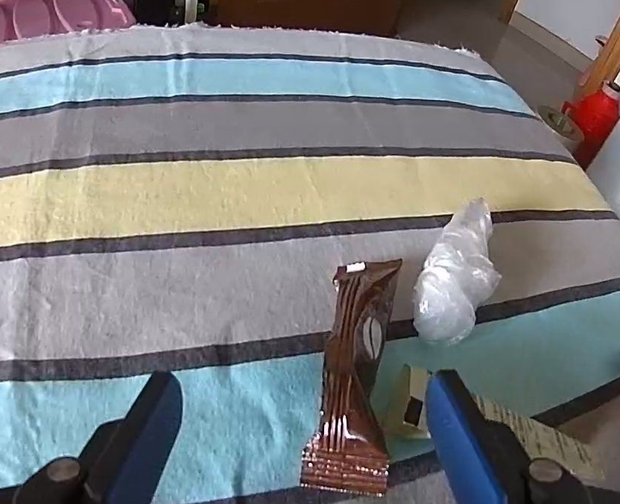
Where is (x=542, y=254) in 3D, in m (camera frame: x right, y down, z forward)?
(0.119, 0.001, 0.212)

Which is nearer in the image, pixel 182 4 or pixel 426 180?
pixel 426 180

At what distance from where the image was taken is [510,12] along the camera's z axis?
216.7cm

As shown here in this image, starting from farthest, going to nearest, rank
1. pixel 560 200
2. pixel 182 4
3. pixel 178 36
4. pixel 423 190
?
pixel 182 4 > pixel 178 36 > pixel 560 200 > pixel 423 190

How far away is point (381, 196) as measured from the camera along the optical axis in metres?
0.21

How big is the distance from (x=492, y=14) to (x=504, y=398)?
2.71 m

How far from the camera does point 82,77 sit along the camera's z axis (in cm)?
23.8

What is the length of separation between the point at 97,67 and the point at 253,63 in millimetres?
100

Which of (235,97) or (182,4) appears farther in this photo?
(182,4)

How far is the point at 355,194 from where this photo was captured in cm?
21.3

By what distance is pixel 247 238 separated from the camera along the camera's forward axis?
7.22 inches

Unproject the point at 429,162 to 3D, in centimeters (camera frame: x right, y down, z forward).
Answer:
(6.5, -4.9, 24.1)

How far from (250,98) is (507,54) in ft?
6.65

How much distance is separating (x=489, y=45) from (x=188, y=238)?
6.902 feet

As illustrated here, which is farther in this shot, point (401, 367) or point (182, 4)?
point (182, 4)

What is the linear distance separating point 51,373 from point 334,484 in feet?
0.32

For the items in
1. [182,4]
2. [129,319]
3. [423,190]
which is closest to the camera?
[129,319]

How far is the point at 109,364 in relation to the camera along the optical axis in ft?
0.45

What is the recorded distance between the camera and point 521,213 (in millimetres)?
230

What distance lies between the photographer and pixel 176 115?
22.7 centimetres

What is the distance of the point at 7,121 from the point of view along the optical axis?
8.01 inches

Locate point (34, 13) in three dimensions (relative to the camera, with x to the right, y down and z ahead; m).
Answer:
(-0.528, -0.464, 0.679)

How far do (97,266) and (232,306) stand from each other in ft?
0.18
